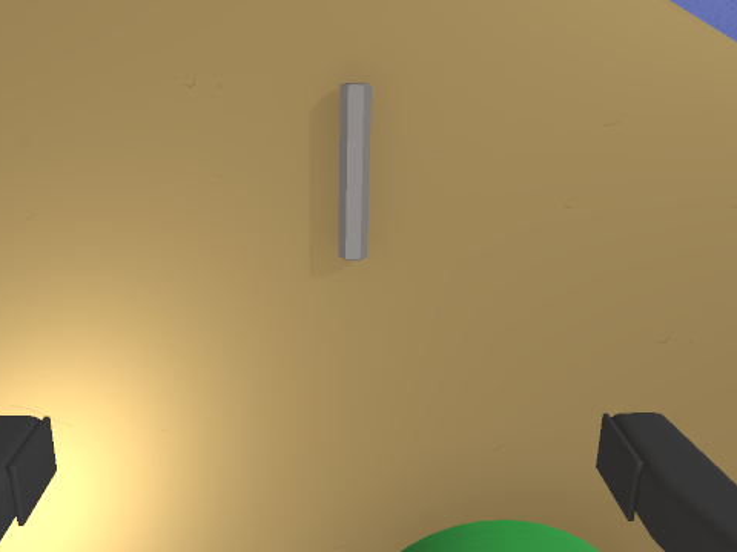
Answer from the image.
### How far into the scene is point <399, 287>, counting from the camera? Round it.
25 cm.

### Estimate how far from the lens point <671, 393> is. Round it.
27 cm.

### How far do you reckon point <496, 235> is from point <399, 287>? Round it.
4 cm.

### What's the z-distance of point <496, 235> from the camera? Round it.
25 cm.

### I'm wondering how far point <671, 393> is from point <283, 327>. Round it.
14 cm.

